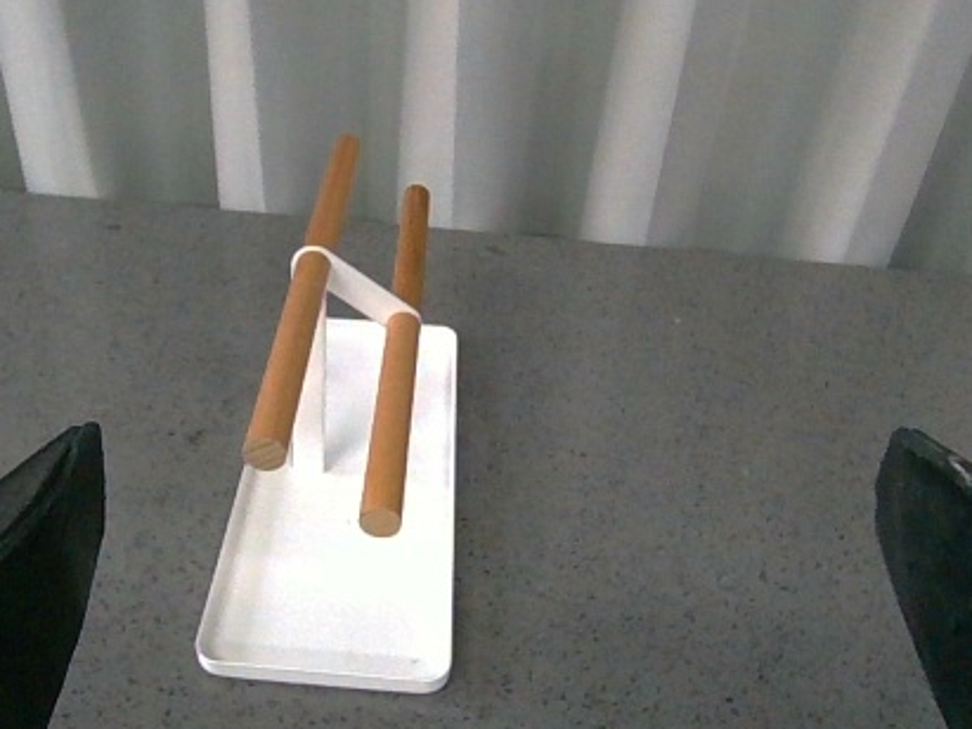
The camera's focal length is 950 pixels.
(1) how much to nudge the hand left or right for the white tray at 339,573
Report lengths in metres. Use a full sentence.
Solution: The lateral shift required before the jaws line up with the white tray at 339,573 is 0.03 metres to the left.
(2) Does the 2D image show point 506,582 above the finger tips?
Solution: No.
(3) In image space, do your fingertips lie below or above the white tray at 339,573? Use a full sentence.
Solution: In the frame, the fingertips are above the white tray at 339,573.
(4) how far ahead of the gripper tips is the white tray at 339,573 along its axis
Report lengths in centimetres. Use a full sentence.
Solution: Depth-wise, along the approach, the white tray at 339,573 lies in front of the fingers by 23 centimetres.
